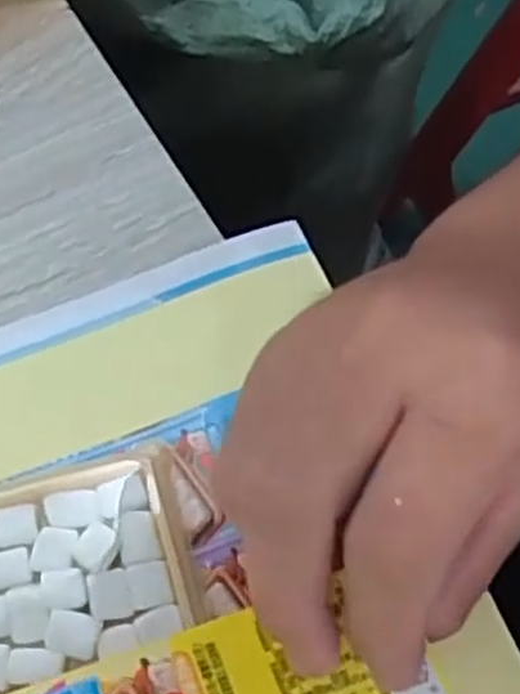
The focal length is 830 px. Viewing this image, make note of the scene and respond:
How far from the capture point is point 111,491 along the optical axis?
0.781ft

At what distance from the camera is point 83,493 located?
238 millimetres

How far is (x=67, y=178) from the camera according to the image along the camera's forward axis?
29.1cm

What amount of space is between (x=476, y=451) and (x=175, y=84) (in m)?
0.349

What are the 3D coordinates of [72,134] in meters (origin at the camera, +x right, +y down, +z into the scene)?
(-0.068, -0.076, 0.299)

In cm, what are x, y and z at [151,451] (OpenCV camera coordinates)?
(-3.3, 3.2, 24.8)

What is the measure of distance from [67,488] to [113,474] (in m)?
0.014

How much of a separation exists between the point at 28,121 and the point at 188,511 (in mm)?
154

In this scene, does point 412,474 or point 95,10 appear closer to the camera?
point 412,474

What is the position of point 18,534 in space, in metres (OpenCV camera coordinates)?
(-0.071, 0.055, 0.232)

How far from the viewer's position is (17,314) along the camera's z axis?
0.269 meters

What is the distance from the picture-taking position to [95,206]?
28.8 cm

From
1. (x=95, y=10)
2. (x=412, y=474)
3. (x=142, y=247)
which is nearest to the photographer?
(x=412, y=474)

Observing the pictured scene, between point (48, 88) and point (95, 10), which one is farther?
point (95, 10)

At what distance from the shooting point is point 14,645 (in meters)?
0.221

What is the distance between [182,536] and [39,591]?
0.045 meters

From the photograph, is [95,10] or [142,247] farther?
[95,10]

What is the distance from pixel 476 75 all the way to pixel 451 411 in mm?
762

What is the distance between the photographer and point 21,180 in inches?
11.42

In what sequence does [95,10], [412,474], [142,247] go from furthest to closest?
1. [95,10]
2. [142,247]
3. [412,474]

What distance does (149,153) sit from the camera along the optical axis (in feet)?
0.972

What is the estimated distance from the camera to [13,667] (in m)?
0.217

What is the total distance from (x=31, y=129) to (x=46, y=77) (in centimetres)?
2.4
